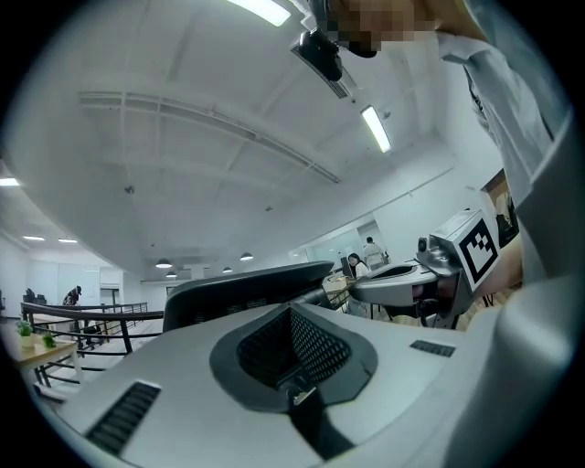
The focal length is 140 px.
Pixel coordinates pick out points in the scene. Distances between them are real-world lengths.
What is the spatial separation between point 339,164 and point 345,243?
2378 millimetres

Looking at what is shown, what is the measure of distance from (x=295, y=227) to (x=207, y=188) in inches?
112.69

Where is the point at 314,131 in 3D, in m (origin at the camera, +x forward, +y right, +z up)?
(2.159, 0.401, 1.877)

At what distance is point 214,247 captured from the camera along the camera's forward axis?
537.6 centimetres

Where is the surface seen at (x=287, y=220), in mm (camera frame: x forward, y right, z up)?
(4793, -190, 457)

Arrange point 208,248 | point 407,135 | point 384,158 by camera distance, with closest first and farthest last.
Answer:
1. point 407,135
2. point 384,158
3. point 208,248

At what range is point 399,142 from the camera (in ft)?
7.672

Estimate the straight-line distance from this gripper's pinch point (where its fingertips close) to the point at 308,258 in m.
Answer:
4.918

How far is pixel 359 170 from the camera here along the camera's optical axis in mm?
3250

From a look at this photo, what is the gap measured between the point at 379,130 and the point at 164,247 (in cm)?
700.4

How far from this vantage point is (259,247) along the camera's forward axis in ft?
18.675

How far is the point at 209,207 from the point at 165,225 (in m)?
1.637

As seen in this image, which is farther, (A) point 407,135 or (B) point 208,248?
(B) point 208,248

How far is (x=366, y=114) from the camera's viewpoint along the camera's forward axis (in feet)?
4.625

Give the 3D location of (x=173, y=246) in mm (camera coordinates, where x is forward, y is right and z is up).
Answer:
(4263, -4547, -479)

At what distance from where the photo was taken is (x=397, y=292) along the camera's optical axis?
0.121m

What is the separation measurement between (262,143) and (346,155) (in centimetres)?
198.3

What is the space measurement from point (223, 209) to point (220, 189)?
795 millimetres

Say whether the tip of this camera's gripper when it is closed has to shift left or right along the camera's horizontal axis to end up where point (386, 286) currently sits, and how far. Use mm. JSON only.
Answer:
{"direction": "right", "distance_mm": 95}

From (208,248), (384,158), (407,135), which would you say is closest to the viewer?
(407,135)

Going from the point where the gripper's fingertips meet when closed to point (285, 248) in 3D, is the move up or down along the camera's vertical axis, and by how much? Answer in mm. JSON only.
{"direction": "down", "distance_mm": 460}

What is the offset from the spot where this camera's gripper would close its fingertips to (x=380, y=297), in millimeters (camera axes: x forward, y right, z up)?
(24, 93, -20)

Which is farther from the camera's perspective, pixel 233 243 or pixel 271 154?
pixel 233 243

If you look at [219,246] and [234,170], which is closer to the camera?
[234,170]

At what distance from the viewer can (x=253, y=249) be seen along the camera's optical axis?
5902mm

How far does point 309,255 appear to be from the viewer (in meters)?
5.000

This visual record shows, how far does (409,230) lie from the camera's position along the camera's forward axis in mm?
2605
